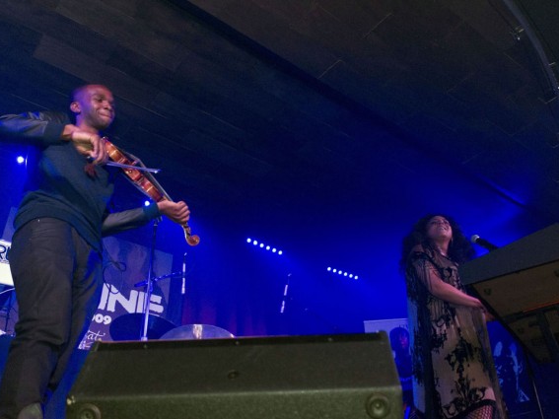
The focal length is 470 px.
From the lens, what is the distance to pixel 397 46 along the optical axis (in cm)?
361

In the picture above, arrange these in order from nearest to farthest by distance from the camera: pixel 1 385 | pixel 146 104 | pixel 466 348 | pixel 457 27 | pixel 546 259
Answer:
1. pixel 1 385
2. pixel 546 259
3. pixel 466 348
4. pixel 457 27
5. pixel 146 104

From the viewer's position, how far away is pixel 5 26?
11.5 feet

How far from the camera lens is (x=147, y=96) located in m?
4.09

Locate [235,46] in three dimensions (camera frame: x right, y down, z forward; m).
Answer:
(-0.35, -1.27, 3.65)

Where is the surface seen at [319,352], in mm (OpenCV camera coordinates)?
(75, 264, 859)

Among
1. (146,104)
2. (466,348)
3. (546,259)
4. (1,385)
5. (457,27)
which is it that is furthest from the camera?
(146,104)

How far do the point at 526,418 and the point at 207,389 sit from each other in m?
4.14

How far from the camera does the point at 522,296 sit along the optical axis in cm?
201

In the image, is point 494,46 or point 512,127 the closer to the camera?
point 494,46

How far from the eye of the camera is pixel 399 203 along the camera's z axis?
5512 millimetres

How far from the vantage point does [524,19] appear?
332 cm

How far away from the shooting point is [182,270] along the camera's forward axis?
5610 mm

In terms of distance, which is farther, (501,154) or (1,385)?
(501,154)

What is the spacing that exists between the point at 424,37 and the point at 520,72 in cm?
92

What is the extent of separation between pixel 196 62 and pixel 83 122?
1.53 metres

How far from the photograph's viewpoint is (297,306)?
21.7ft

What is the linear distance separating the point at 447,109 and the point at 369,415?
12.7 feet

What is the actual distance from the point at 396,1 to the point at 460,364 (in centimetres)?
248

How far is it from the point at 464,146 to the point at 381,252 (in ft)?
8.23

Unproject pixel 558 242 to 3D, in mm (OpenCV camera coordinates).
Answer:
(1129, 132, 1865)

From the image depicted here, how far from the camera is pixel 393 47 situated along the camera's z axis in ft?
11.9

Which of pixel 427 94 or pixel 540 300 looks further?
pixel 427 94
